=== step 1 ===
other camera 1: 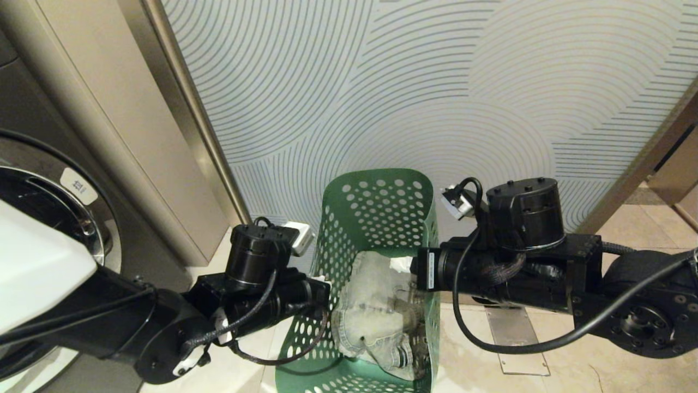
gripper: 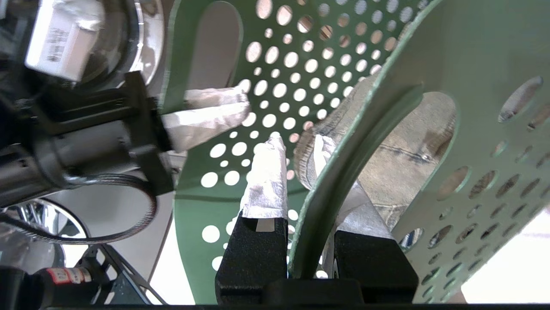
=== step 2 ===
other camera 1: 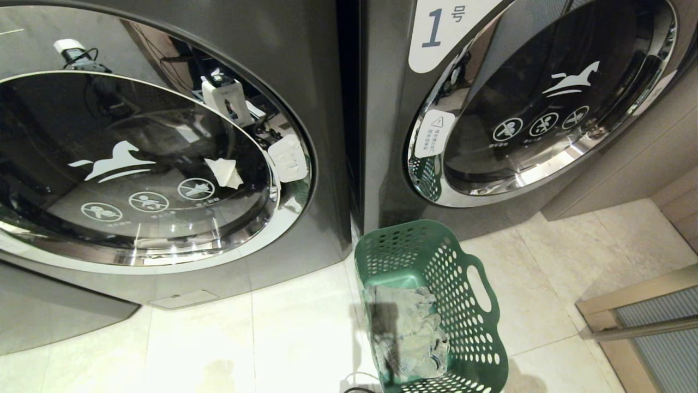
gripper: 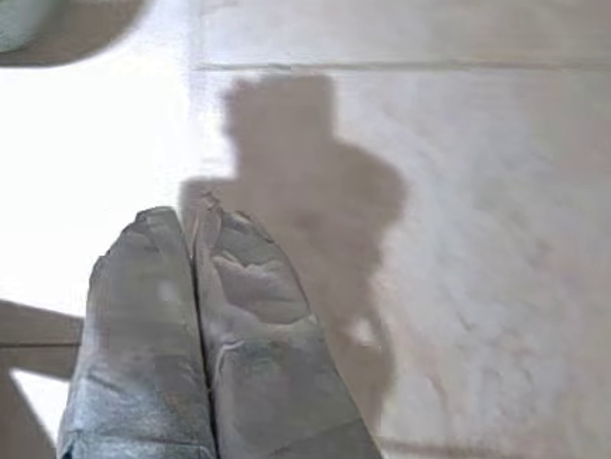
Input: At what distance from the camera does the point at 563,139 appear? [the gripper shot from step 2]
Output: 70.1 cm.
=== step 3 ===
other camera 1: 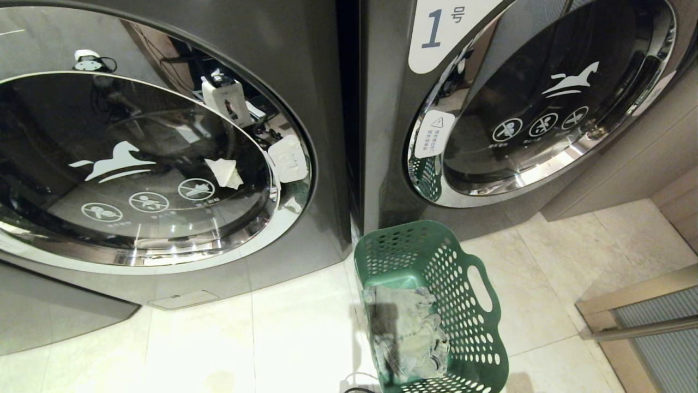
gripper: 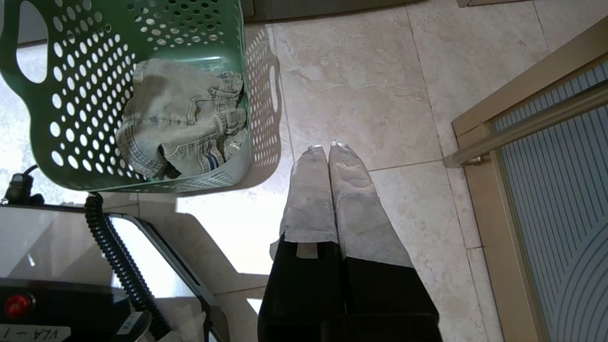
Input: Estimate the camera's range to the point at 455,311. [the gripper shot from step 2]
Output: 69.3 cm.
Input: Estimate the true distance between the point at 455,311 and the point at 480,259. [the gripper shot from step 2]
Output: 4.2 cm.
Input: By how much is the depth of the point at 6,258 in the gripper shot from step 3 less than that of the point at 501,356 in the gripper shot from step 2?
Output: 29.2 cm.
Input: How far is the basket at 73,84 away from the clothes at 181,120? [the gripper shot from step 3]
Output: 17.1 cm.
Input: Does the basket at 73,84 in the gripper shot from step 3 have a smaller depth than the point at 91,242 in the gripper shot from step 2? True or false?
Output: True.
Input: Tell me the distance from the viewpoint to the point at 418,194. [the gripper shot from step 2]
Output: 68.5 cm.
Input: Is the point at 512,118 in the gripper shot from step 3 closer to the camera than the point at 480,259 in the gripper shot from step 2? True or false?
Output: True.
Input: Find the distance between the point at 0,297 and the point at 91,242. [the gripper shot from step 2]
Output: 7.7 cm.
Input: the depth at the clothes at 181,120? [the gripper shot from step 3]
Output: 59.6 cm.
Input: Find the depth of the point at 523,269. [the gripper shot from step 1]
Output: 53.3 cm.
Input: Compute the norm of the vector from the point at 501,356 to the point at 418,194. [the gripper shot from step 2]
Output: 13.4 cm.
